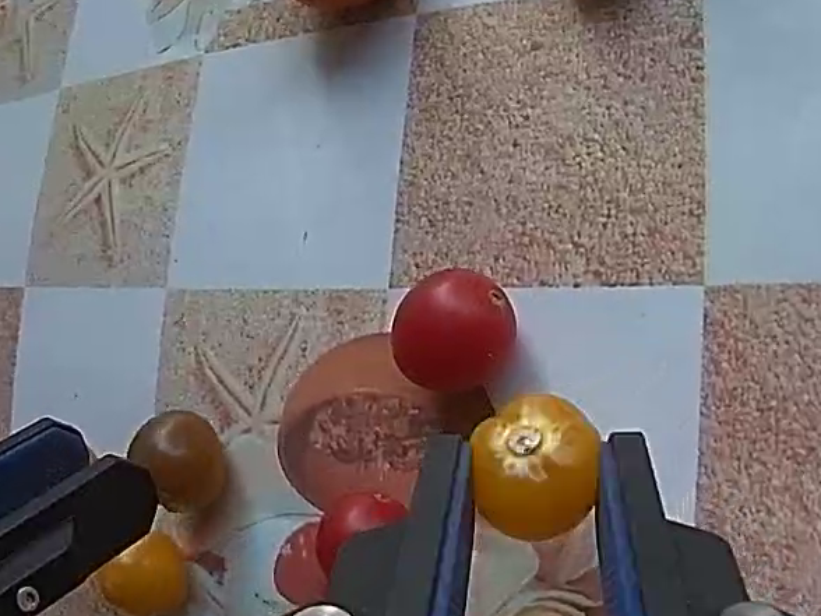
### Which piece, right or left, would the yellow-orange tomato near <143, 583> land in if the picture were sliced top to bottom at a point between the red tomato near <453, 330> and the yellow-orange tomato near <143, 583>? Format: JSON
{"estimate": "left"}

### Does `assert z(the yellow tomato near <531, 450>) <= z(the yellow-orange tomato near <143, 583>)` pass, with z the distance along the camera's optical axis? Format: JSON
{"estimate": "yes"}

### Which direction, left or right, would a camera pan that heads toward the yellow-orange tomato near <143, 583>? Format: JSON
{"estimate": "left"}

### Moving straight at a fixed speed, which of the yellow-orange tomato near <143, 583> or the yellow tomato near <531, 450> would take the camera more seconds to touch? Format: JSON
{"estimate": "the yellow-orange tomato"}

